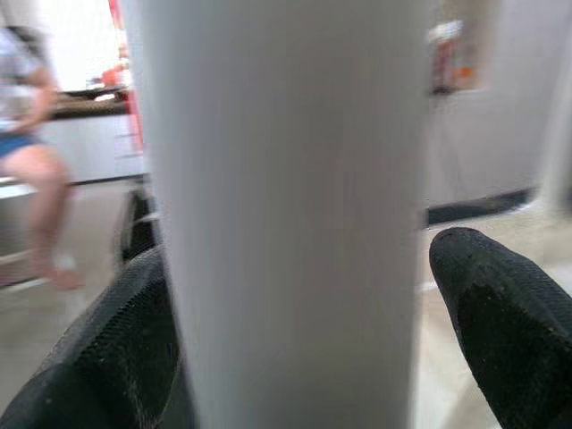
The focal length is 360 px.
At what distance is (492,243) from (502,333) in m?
0.02

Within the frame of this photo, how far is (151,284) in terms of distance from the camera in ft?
0.23

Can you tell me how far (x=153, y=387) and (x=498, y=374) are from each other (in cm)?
6.4

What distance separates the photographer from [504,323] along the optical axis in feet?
0.22

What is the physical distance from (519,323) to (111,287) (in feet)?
0.25

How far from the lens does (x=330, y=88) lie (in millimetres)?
44

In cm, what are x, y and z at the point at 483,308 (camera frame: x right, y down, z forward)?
(4.0, 2.0, 7.2)

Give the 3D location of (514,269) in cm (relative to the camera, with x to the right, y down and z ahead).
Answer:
(4.4, 1.1, 6.9)

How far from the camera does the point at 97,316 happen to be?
6.2 centimetres

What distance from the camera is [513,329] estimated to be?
0.07 meters

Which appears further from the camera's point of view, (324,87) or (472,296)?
(472,296)

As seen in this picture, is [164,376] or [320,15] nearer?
[320,15]

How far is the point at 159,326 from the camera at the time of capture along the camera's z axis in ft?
0.23

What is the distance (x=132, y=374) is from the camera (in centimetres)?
6.2

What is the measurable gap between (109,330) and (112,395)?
10 mm

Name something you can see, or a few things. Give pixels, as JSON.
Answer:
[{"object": "seated person", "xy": [28, 133]}]

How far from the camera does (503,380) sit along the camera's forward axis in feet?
0.21
